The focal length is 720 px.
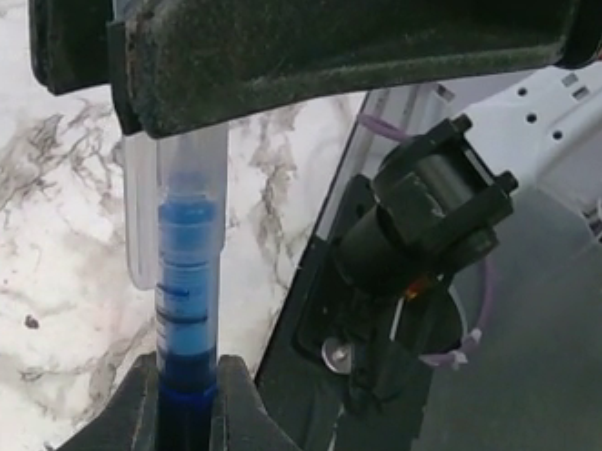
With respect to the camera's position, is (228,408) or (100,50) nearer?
(100,50)

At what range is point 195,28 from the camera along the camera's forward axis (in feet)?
0.250

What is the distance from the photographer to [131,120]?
7.7 cm

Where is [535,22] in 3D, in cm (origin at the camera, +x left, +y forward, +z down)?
(-3.7, 12.0, -3.2)

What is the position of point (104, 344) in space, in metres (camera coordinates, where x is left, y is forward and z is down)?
(0.120, 0.422, 0.073)

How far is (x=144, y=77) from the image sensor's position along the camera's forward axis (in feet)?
0.242

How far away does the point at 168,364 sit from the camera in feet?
0.367

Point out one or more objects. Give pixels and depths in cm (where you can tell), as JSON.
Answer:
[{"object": "clear pen cap", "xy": [171, 193]}, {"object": "blue pen", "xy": [188, 366], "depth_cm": 11.1}]

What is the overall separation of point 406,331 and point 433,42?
47.1cm

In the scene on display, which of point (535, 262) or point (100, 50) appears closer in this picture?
point (100, 50)

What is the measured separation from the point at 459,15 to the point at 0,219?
380mm

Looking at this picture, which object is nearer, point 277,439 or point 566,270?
point 277,439

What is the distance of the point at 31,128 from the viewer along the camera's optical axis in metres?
0.485

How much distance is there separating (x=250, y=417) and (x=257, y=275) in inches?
16.32

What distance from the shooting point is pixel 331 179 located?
627 millimetres

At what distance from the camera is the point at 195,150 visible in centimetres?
9.9

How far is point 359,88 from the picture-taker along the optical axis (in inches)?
4.01

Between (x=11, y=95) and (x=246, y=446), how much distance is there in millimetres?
461
